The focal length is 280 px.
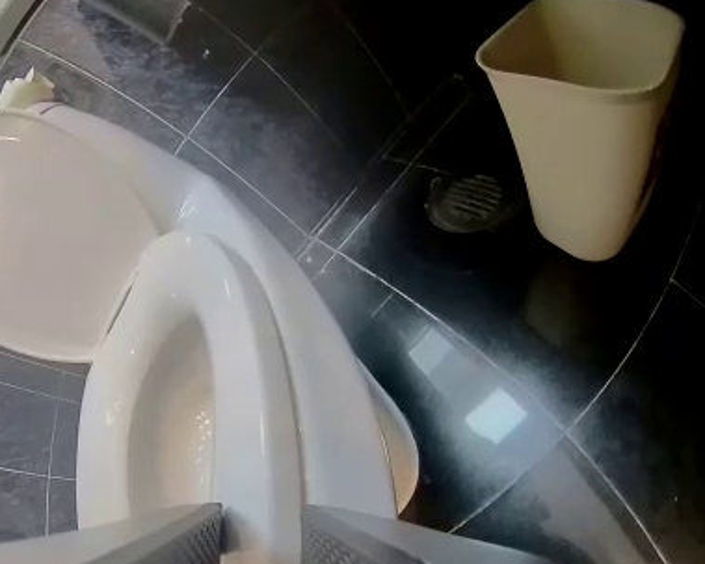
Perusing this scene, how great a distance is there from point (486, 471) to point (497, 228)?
434mm

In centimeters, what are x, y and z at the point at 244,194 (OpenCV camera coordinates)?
(-24.2, -21.7, 64.7)

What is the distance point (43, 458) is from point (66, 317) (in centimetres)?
36.3

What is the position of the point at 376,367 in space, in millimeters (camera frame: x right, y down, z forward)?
(52, 164, 548)

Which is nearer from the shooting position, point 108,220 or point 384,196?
point 108,220

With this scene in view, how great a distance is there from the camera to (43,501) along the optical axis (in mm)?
200

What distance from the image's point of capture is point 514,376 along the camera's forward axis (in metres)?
0.432

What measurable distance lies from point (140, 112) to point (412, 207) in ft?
1.989

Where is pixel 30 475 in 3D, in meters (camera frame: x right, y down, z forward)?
(-0.597, 0.336, 0.215)

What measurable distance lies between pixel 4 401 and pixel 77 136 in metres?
0.605

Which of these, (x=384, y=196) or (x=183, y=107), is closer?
(x=183, y=107)

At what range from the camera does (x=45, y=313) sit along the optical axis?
25.9 centimetres

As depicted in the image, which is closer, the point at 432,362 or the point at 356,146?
the point at 432,362

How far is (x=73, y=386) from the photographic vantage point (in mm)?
472

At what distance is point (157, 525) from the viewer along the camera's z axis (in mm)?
49

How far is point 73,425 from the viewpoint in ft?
1.269

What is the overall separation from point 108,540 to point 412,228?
2.269ft

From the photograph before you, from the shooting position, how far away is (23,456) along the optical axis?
228mm

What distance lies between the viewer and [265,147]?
2.080 ft

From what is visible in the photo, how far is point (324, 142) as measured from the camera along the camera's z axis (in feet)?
2.353

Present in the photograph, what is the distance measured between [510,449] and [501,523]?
0.367 feet
